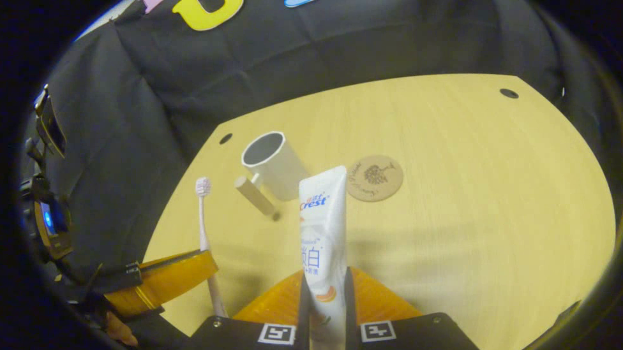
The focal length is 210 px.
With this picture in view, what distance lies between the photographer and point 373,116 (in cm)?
46.3

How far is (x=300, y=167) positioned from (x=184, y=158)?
39.45 inches

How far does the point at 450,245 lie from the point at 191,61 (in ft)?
3.658

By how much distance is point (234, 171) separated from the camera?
513mm

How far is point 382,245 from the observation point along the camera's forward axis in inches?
9.63

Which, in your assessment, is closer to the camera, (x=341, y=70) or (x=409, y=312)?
(x=409, y=312)

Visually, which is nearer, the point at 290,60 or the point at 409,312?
the point at 409,312

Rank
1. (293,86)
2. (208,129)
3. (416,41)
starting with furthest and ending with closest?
(208,129) > (293,86) > (416,41)

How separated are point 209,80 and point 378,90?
2.399 feet

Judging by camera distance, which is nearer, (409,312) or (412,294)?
(409,312)

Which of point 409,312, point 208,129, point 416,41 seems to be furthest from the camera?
point 208,129

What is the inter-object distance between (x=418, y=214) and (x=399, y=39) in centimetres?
61.5

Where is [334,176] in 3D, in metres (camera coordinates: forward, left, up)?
(0.138, -0.016, -0.001)

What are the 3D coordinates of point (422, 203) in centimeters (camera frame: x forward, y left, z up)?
(26.3, -16.0, -4.6)

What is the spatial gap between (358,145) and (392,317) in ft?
1.219

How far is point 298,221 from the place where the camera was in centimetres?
32.2

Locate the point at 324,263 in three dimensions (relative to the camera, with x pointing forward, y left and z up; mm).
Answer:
(113, -7, -61)

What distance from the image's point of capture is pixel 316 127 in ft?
1.693

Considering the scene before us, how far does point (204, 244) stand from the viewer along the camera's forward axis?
0.189 metres

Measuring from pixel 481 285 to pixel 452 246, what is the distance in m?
0.078

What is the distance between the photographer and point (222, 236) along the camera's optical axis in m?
0.360

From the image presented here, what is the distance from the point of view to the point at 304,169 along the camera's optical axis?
356mm

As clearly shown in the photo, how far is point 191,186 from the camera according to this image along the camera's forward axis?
56.3 centimetres
